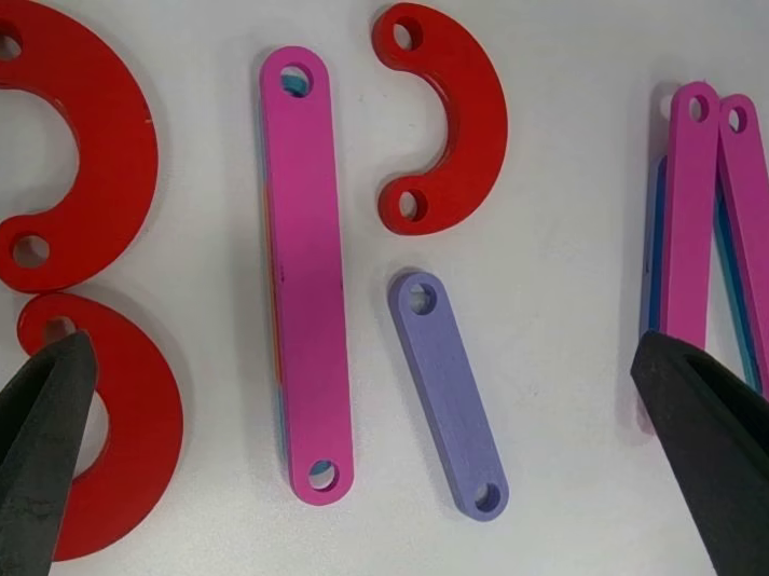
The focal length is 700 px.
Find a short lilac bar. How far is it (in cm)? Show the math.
Position in the image: (448, 395)
Edge pixels: (408, 270), (488, 520)
Span in the image = √((488 − 408)² + (520 − 270)²) = 262 px
Real span ≈ 8.8 cm
Distance from the camera = focal length × real span / span in the image = 700 × 8.8 / 262 = 23.5 cm
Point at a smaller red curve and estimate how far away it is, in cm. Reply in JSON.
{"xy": [456, 118], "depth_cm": 21.7}
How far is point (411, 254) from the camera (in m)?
0.223
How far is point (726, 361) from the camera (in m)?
0.279
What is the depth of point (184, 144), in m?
0.194
